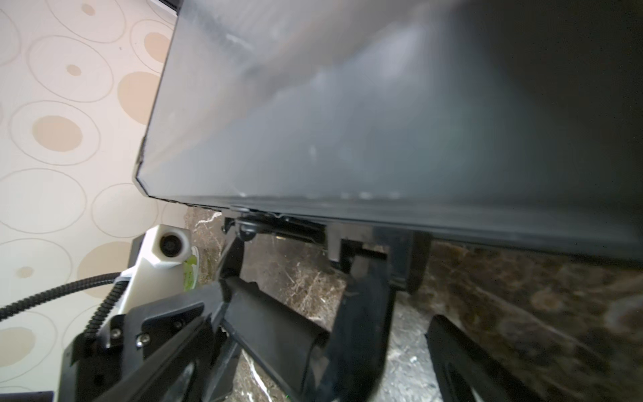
<question>From the camera's point of view, is the spot at (136, 144) more than 80 cm away? Answer yes or no.</question>
<answer>No</answer>
<question>Which of these is closer to the viewer: the spot at (104, 93) or the spot at (293, 287)?</question>
<answer>The spot at (293, 287)</answer>
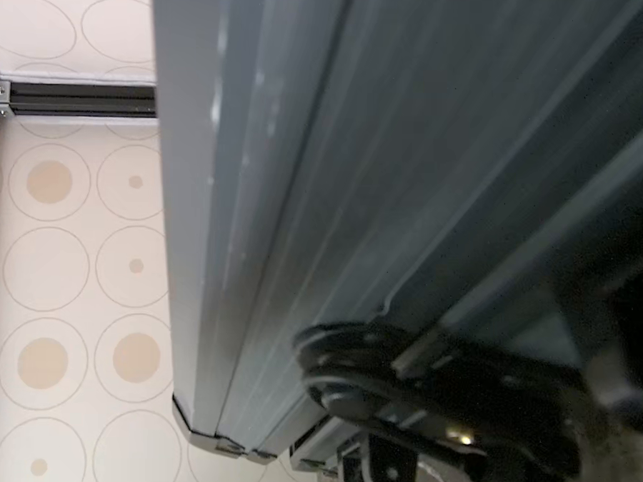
<question>From the camera's point of view, is the spot at (373, 467) more than 26 cm away? Answer yes or no.</question>
<answer>No</answer>
<question>Which of these is closer to the viewer: the spot at (585, 474) or the spot at (16, 76)?</question>
<answer>The spot at (585, 474)</answer>
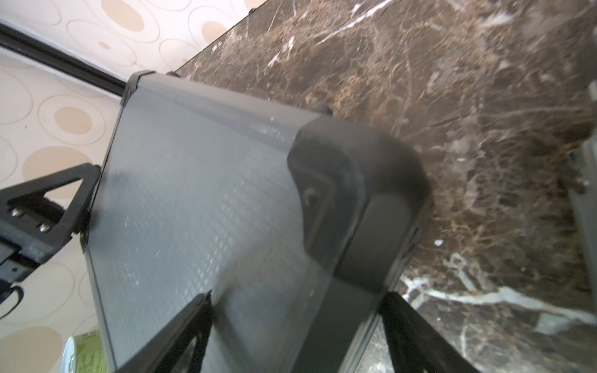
<question>From the camera's point of view, is the spot at (62, 112) more than 30 cm away? Answer yes or no.</question>
<answer>Yes</answer>
<question>Which of these is closer to the viewer: the spot at (132, 196) or the spot at (352, 140)?</question>
<answer>The spot at (352, 140)</answer>
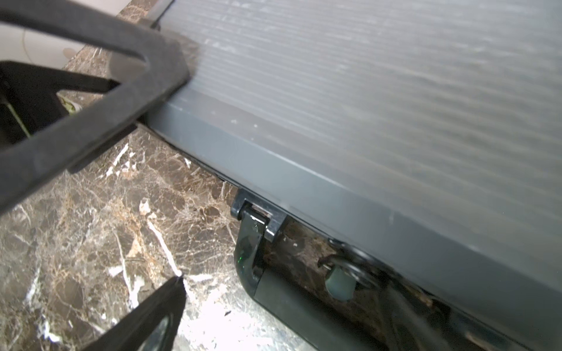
<question>From the camera's point of view, is the spot at (274, 290) more than 20 cm away? Answer yes or no.</question>
<answer>No</answer>
<question>Which of these is closer to the viewer: the spot at (254, 25) or the spot at (232, 297)?</question>
<answer>The spot at (254, 25)</answer>
